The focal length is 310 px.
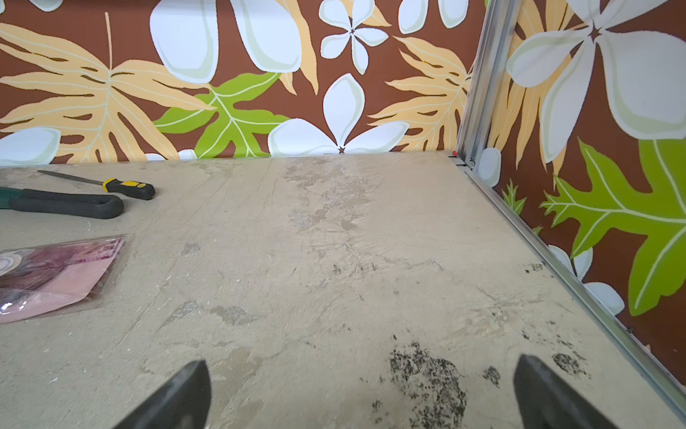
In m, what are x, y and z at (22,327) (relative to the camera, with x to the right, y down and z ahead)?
(-0.230, 0.075, 0.244)

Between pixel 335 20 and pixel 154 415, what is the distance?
0.451m

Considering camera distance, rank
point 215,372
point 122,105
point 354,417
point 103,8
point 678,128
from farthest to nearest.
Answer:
point 122,105 > point 103,8 > point 678,128 > point 215,372 > point 354,417

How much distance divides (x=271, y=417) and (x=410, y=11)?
46.4cm

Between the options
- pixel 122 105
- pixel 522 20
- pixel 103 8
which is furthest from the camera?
pixel 122 105

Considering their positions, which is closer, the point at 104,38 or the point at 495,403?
the point at 495,403

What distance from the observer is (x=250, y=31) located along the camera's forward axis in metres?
0.414

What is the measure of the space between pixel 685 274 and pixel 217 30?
21.58 inches

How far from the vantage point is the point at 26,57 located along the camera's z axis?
1.312 ft

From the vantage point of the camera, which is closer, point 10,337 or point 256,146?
point 10,337

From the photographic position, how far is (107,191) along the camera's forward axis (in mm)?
378

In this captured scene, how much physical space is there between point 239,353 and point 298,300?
0.184 ft

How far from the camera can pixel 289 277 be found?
0.284 meters

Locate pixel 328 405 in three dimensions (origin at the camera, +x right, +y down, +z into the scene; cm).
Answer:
(-0.8, 11.1, 20.3)

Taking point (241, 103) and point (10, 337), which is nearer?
point (10, 337)

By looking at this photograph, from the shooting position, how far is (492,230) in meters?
0.345

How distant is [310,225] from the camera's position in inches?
13.53

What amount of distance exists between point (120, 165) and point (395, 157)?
384mm

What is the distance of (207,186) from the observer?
1.310 ft

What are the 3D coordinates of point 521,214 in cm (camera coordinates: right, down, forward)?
(26.2, 0.0, 44.6)

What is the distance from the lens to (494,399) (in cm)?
20.6

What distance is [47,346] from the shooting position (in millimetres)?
233

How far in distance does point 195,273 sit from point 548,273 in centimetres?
32.8
